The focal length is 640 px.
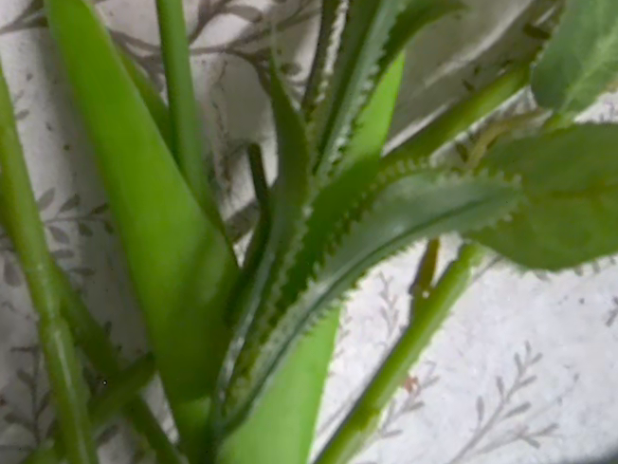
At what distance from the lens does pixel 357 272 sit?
101mm

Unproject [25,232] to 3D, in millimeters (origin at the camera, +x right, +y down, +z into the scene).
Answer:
(-49, 0, 103)

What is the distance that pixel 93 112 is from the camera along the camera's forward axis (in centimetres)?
10.7

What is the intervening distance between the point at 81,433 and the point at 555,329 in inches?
4.49

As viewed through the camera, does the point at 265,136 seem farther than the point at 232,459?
Yes

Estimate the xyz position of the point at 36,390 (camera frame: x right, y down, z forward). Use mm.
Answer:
(-51, 28, 115)

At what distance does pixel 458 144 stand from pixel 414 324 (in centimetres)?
3.9

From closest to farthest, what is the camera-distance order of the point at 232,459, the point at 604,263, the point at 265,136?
1. the point at 232,459
2. the point at 265,136
3. the point at 604,263

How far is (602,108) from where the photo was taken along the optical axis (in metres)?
0.176

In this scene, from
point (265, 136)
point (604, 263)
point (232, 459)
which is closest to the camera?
point (232, 459)

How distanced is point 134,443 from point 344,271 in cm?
5.7

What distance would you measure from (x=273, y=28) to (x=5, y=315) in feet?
0.252

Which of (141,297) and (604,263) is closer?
(141,297)

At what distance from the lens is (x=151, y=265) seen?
4.31 inches

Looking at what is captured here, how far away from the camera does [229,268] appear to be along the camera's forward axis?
0.113 metres

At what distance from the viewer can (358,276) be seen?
0.101 m

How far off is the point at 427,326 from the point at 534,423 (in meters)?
0.037

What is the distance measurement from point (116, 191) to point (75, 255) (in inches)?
0.69

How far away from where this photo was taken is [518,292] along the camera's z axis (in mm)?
167

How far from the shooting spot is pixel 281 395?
106 millimetres

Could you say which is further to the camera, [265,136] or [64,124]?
[265,136]

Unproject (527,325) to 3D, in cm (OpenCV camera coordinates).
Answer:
(4.7, 1.9, 16.9)

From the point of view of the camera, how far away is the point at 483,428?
0.164 metres
